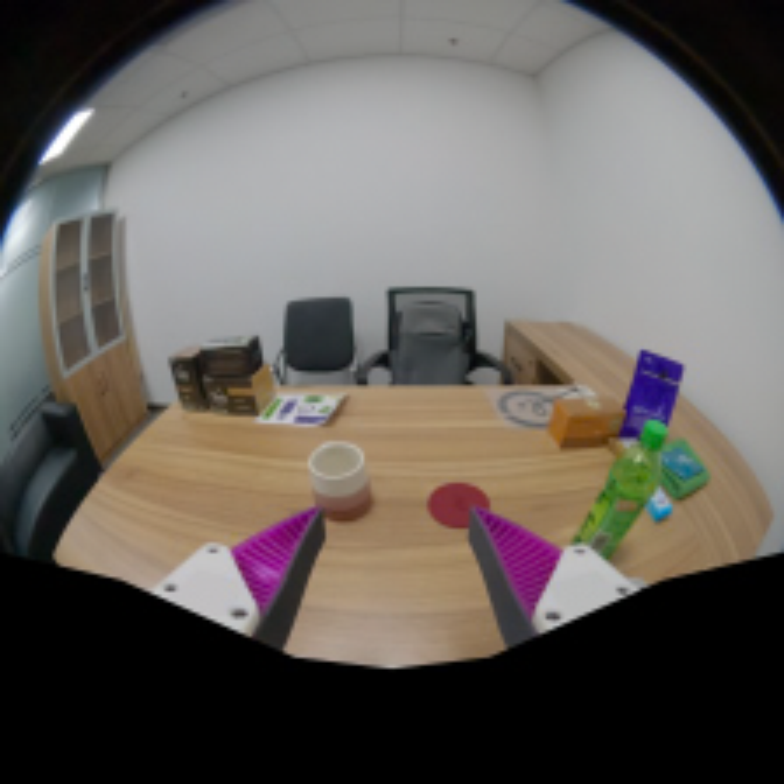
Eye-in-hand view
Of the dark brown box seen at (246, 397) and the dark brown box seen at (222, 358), the dark brown box seen at (246, 397) is less tall.
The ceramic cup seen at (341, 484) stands 3.1 inches high.
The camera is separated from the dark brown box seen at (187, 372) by 23.6 inches.
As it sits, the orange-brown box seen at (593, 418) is 3.1 inches tall.
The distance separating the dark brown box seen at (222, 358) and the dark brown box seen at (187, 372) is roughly 4.9 inches.
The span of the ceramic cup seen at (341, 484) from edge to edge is 2.8 inches.
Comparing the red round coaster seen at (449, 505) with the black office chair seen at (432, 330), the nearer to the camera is the red round coaster.
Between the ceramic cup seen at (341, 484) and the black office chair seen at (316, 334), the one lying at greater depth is the black office chair.
